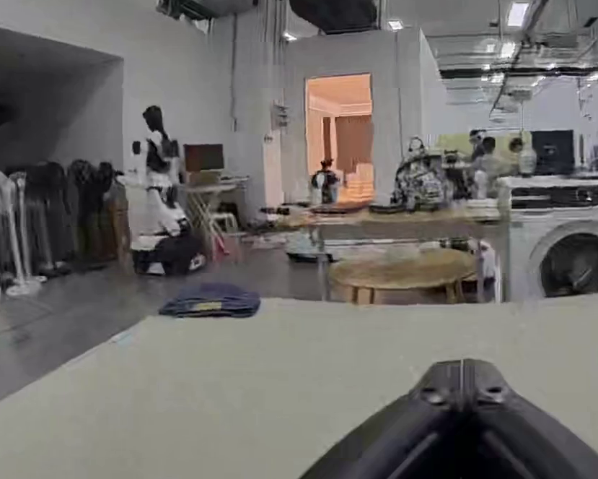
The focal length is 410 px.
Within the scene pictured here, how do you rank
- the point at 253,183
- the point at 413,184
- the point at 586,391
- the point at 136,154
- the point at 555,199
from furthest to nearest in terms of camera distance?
the point at 253,183 > the point at 136,154 > the point at 413,184 > the point at 555,199 > the point at 586,391

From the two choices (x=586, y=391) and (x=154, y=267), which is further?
(x=154, y=267)

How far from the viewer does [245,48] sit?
6.25 meters

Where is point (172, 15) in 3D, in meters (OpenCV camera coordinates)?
(-2.222, -3.262, 5.762)

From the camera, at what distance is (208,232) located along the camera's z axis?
4.63m

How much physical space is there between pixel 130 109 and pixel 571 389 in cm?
543.0

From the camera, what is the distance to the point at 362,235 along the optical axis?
178.9 centimetres

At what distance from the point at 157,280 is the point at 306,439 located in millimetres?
3579

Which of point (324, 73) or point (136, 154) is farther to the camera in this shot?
point (324, 73)

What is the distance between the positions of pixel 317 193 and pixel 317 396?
10.696 ft

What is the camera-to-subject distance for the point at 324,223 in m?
1.77

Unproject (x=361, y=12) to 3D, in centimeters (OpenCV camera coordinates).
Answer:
(75.5, -338.3, 554.3)

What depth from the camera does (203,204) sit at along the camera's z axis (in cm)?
479.4

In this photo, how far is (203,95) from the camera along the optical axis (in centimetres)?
623.7

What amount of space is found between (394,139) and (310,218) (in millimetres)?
4912

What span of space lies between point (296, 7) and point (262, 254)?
3.48 metres

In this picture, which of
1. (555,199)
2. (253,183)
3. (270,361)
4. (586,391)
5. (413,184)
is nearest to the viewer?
(586,391)

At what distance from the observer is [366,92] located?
664.2 centimetres

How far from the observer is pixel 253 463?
1.840ft

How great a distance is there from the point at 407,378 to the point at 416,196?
116.6cm

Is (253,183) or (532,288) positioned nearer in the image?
(532,288)

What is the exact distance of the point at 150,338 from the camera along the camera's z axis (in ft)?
3.33

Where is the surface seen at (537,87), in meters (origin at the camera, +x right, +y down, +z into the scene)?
(4.768, -3.155, 7.012)
